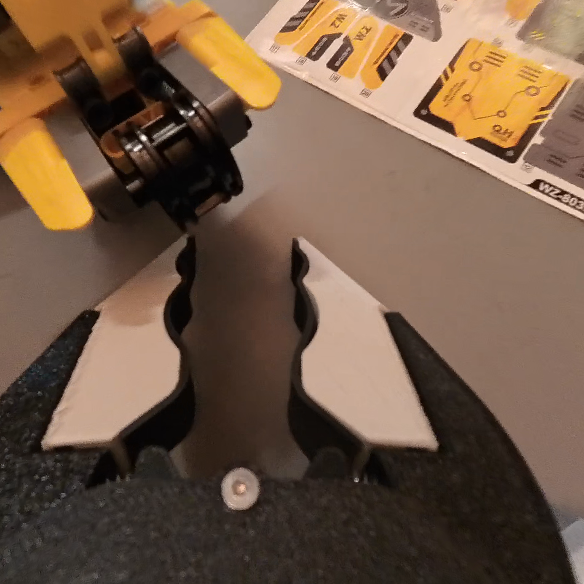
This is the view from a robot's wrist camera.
> In this picture, how far from the camera is the spot at pixel (565, 12), in inches?
7.1 inches.
> Depth to the spot at pixel (499, 276), please. (Unit: inches)
6.1 inches.
> What's nearer the camera in this picture, the spot at pixel (236, 135) or the spot at pixel (269, 150)?
The spot at pixel (236, 135).
> What's the range from the camera to the spot at pixel (343, 329), in inches?
3.6 inches.
> Along the viewing direction, how far away is the spot at pixel (299, 262), in inches?
5.0 inches.
> How far from the camera would you say the spot at pixel (418, 32) is, in inches?
7.1 inches.
